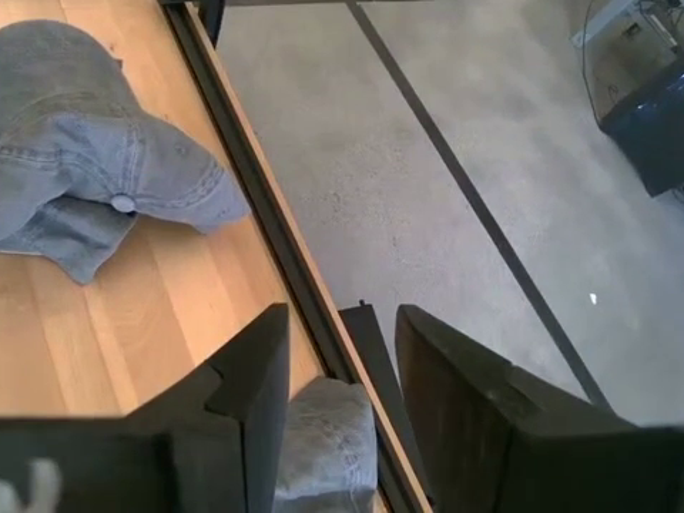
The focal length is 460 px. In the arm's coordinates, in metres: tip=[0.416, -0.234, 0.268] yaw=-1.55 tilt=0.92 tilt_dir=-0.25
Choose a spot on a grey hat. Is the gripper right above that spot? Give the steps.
Grey hat: pixel (14, 163)
Going straight down, the gripper lands at: (188, 454)
Offset right in the picture ≈ -0.135 m
Offset up in the picture ≈ 0.148 m
Picture right, in the arm's axes = (cos(yaw), sin(yaw)) = (cos(-1.55), sin(-1.55)) = (0.021, -1.000)
Picture up, in the arm's axes = (-sin(yaw), cos(yaw)) = (1.000, 0.021)
Move = offset right × picture right + offset up × picture up = -0.135 × (0.021, -1.000) + 0.148 × (1.000, 0.021) = (0.145, 0.138) m
Target = tip + move = (0.416, -0.234) + (0.145, 0.138) = (0.561, -0.096) m
Length of the move = √(0.145² + 0.138²) = 0.200 m
Lined up (within 0.02 m)? 0.200 ≥ 0.02, so no
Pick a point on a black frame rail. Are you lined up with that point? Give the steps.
Black frame rail: pixel (328, 342)
Going straight down, the gripper lands at: (188, 454)
Offset right in the picture ≈ 0.108 m
Offset up in the picture ≈ 0.093 m
Picture right, in the arm's axes = (cos(yaw), sin(yaw)) = (cos(-1.55), sin(-1.55)) = (0.021, -1.000)
Picture up, in the arm's axes = (-sin(yaw), cos(yaw)) = (1.000, 0.021)
Move = offset right × picture right + offset up × picture up = 0.108 × (0.021, -1.000) + 0.093 × (1.000, 0.021) = (0.095, -0.106) m
Target = tip + move = (0.416, -0.234) + (0.095, -0.106) = (0.511, -0.340) m
Length of the move = √(0.095² + (-0.106)²) = 0.142 m
Lined up (within 0.02 m)? 0.142 ≥ 0.02, so no
